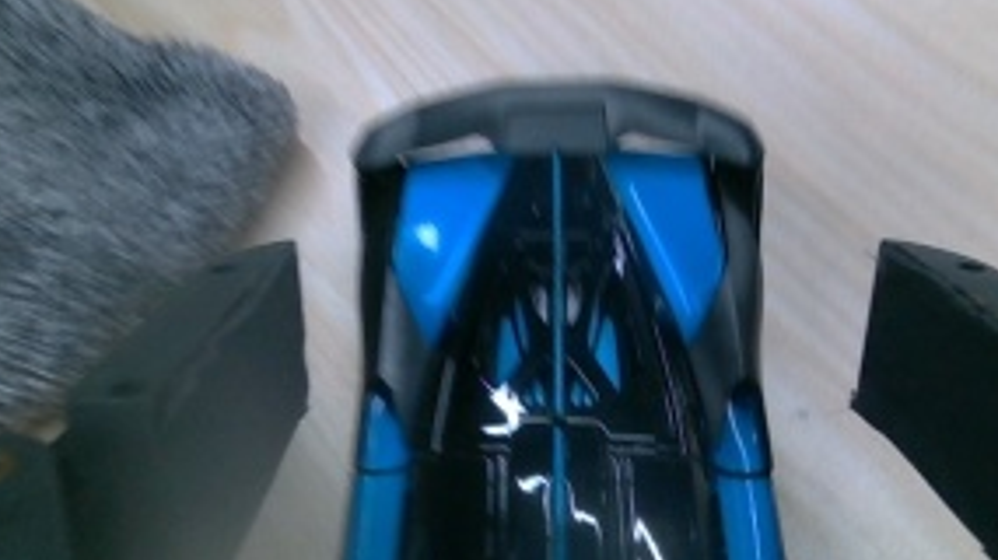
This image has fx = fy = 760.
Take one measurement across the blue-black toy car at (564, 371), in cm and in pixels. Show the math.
Actual size ≈ 5.9 cm
Edges: (365, 371), (754, 371)
Size in pixels = 754 - 365 = 389 px
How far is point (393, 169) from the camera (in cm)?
12.9
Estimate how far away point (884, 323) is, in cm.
8.9
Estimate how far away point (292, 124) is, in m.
0.167
